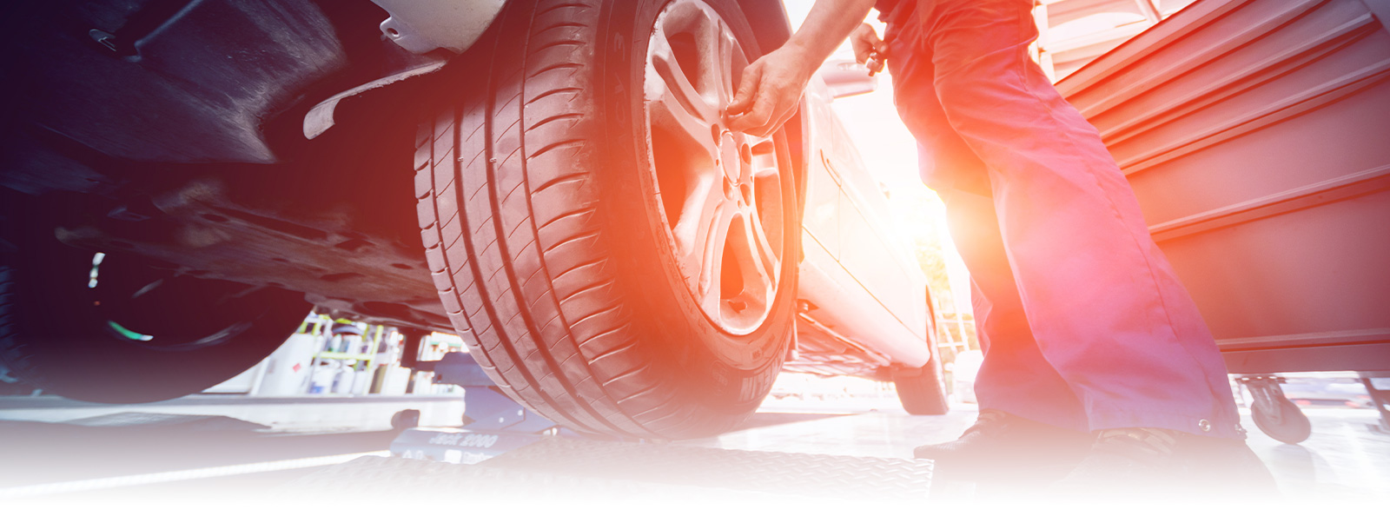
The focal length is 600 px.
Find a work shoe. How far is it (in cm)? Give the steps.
Position in the image: (1165, 466)
Edge pixels: (1056, 483), (1268, 469)
Apparent span = sqrt((1268 - 1056)^2 + (483 - 469)^2) = 212 px
Actual span: about 25.0 cm
Depth = focal length * actual span / apparent span = 600 * 25.0 / 212 = 70.8 cm
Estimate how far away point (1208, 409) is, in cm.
73.8
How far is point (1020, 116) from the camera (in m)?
0.924
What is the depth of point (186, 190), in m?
0.885
